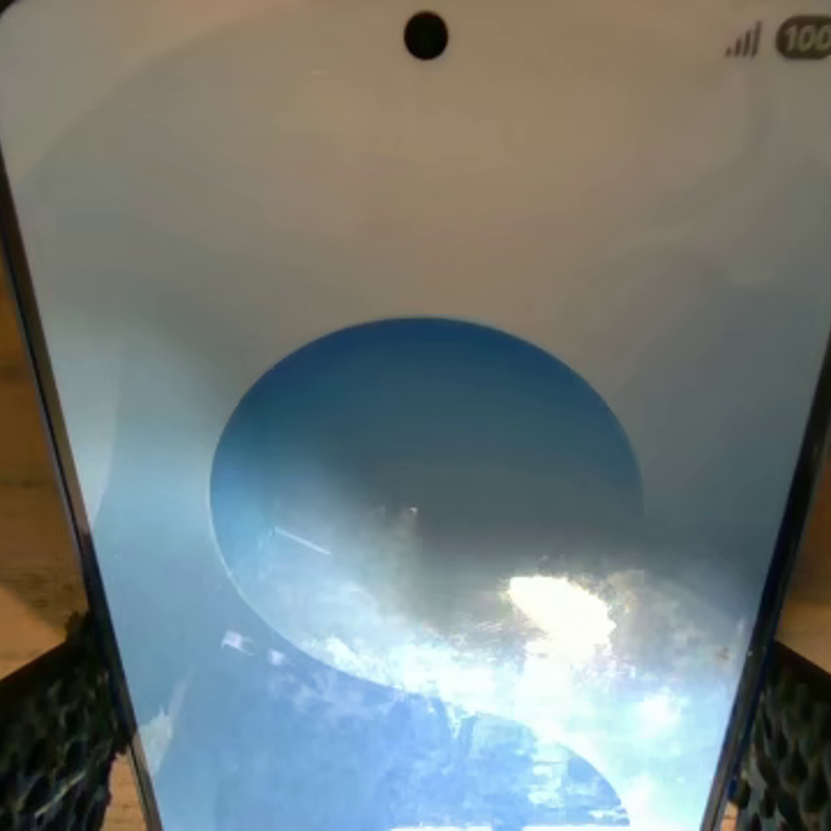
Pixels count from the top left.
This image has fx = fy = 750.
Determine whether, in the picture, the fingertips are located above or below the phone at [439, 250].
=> below
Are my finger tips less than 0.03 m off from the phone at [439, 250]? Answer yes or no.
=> no
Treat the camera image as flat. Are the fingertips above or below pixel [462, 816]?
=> above
